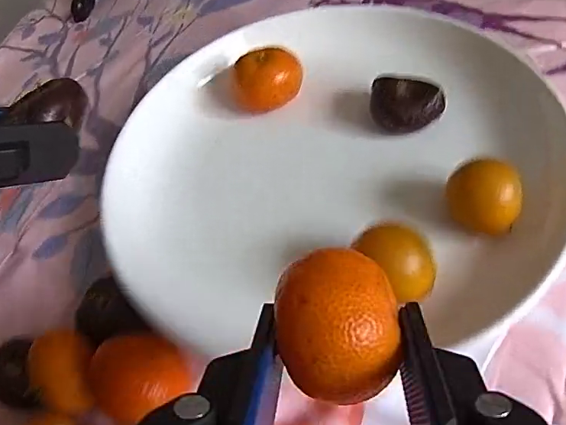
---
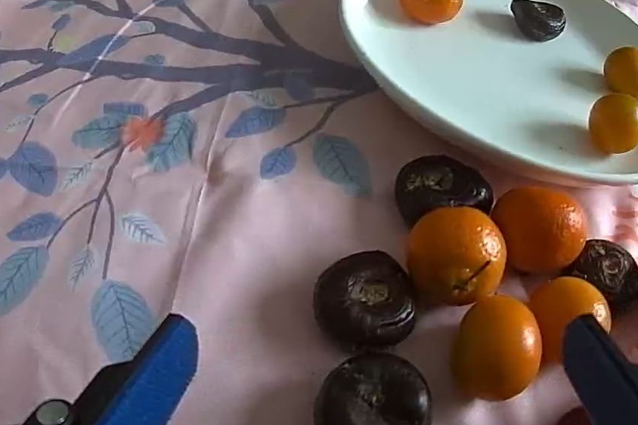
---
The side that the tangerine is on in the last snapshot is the right.
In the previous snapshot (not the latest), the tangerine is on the left.
